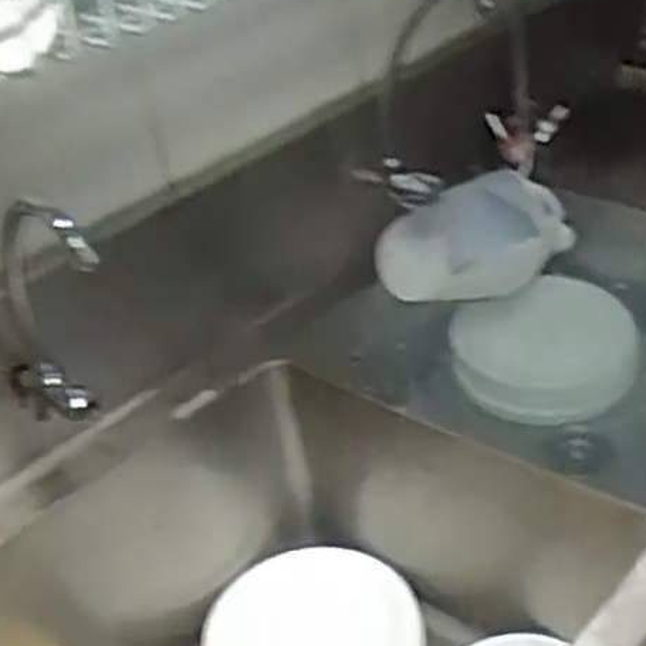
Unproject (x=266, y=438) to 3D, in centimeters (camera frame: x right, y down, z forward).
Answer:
(-6.3, 13.0, 115.5)

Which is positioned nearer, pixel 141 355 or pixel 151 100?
pixel 151 100

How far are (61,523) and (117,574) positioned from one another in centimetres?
12.3

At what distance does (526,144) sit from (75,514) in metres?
0.85

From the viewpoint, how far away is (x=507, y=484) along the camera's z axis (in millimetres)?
1094

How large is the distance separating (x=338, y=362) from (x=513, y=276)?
30.1 centimetres

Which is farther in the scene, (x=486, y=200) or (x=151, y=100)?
(x=486, y=200)

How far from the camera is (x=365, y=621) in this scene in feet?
3.89

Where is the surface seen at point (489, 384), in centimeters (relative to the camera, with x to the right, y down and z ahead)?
(20.0, 7.3, 122.0)

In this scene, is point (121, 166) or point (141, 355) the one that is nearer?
point (121, 166)

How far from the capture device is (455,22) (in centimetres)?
131.6

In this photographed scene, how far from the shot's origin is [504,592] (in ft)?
3.96

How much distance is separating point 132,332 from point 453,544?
0.44 metres

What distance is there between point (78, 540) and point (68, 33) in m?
0.60

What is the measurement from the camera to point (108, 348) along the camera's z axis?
1.09 metres

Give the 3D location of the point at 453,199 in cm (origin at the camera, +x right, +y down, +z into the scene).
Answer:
(16.3, -15.2, 128.2)

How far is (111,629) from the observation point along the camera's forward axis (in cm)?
117.0

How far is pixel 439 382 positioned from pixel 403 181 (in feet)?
0.83

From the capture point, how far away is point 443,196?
4.190 ft

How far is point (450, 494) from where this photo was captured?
1132 millimetres

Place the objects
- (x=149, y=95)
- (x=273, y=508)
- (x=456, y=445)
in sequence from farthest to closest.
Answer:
(x=273, y=508) > (x=456, y=445) > (x=149, y=95)

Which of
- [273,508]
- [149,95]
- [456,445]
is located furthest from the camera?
[273,508]

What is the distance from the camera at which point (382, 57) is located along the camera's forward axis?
4.151 feet
